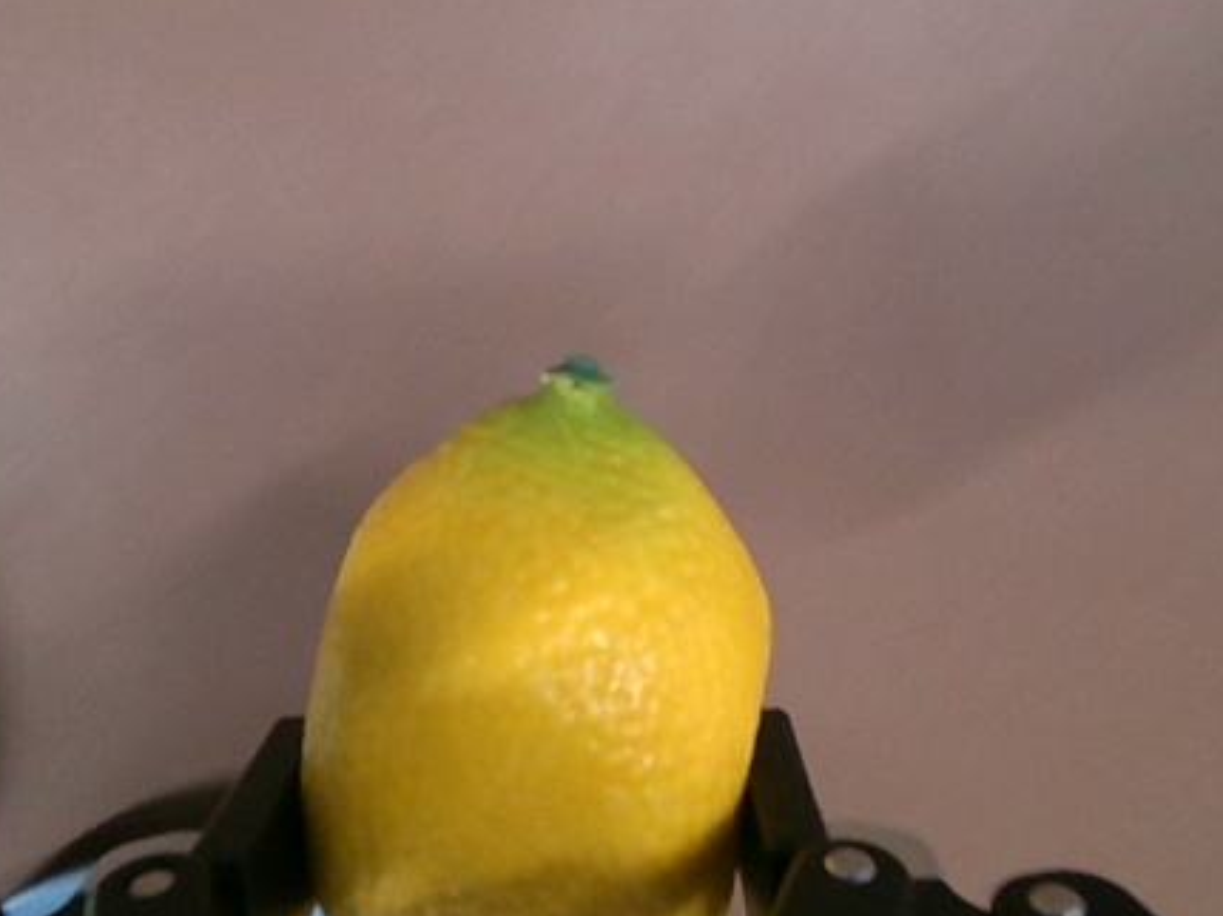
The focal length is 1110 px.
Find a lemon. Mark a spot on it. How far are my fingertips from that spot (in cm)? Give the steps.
Where the fingertips would meet: at (532, 755), depth ≈ 16.4 cm
Lemon: at (544, 669), depth ≈ 12.1 cm
Ahead = object depth − fingertip depth = 12.1 − 16.4 = -4.3 cm
Right of the fingertips ≈ 0.4 cm
Down from the fingertips ≈ -2.5 cm
Total distance = √(ahead² + right² + down²) = √((-4.3)² + 0.4² + (-2.5)²) = 5.0 cm
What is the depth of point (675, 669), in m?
0.13
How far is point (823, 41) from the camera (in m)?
0.26
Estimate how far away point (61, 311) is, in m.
0.27
